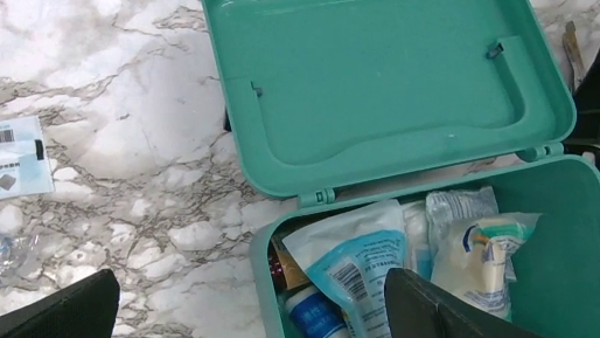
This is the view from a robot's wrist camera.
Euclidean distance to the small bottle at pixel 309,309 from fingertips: 197mm.
